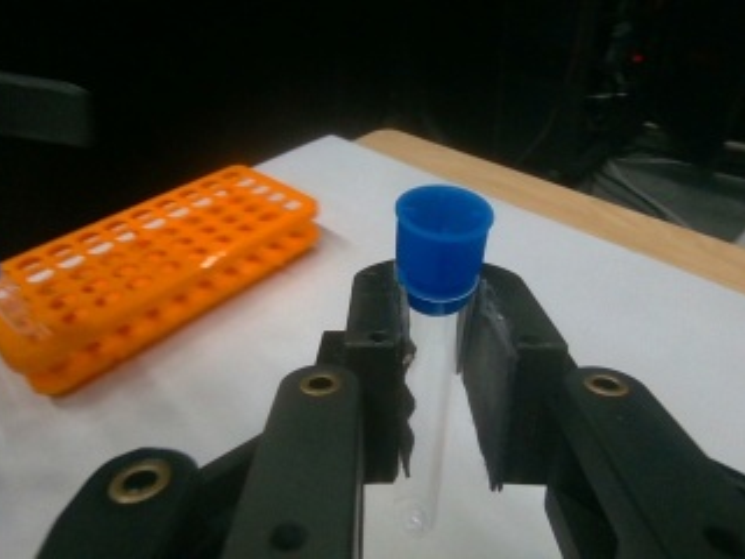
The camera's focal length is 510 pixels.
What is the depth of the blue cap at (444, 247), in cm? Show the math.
Physical size ≈ 1.9 cm
Endpoints: (444, 187), (444, 313)
Size in the image = 313 − 187 = 126 px
Distance = focal length × physical size ÷ size in the image = 510 × 1.9 ÷ 126 = 7.7 cm
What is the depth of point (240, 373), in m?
0.343
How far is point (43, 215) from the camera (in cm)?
96.0
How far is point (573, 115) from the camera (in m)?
1.485
